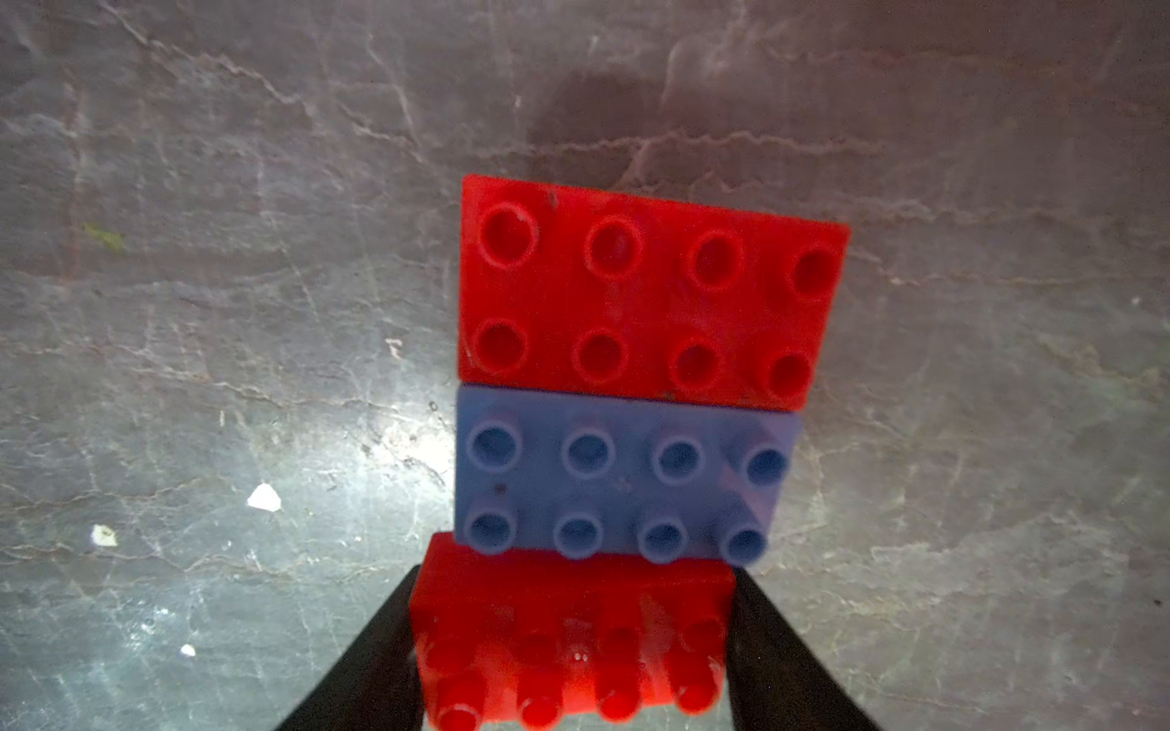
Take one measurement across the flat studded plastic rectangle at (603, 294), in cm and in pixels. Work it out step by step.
True span ~ 6.2 cm
Opposite edges: (460, 277), (826, 322)
Span in the image = sqrt((826 - 460)**2 + (322 - 277)**2) = 369 px
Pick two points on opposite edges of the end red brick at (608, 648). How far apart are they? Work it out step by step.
True span ~ 6.4 cm
Opposite edges: (413, 630), (725, 659)
Span in the image = sqrt((725 - 413)**2 + (659 - 630)**2) = 313 px
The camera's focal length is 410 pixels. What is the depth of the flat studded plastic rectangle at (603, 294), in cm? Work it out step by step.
Distance from the camera = focal length * true span / span in the image = 410 * 6.2 / 369 = 6.9 cm
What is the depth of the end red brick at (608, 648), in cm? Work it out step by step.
Distance from the camera = focal length * true span / span in the image = 410 * 6.4 / 313 = 8.4 cm
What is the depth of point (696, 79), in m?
0.093
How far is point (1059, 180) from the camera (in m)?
0.105
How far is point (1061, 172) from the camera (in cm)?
10.4
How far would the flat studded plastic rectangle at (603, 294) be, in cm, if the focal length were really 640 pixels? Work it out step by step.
Distance from the camera = focal length * true span / span in the image = 640 * 6.2 / 369 = 10.8 cm
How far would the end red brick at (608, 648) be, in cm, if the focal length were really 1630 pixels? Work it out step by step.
Distance from the camera = focal length * true span / span in the image = 1630 * 6.4 / 313 = 33.3 cm
